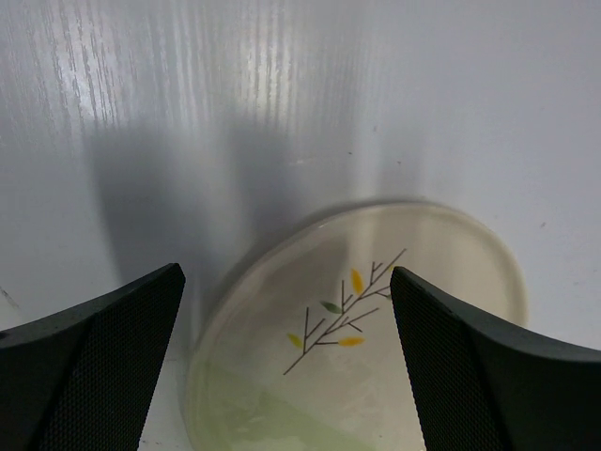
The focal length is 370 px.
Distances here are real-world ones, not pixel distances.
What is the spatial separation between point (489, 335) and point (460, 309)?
18 millimetres

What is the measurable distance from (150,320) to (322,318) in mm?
98

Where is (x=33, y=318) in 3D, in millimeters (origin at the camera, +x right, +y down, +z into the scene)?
(-116, 39, 159)

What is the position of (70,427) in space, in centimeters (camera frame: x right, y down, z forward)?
(-5.0, 4.3, 7.9)

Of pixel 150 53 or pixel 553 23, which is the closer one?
pixel 150 53

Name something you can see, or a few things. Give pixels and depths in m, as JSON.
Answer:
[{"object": "plate", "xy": [377, 348], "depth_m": 0.213}]

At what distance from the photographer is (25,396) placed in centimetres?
6.6

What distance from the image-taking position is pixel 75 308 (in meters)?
0.097

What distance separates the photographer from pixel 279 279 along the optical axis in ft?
0.588

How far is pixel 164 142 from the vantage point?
0.486 ft

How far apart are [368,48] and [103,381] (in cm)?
15.4

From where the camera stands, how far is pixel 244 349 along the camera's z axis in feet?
0.618

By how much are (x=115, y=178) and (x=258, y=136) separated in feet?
0.199

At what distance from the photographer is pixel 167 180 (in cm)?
15.3

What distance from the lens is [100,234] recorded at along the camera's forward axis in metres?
0.154

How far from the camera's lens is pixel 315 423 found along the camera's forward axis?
22.2cm

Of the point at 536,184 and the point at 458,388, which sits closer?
the point at 458,388

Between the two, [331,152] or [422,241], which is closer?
[331,152]
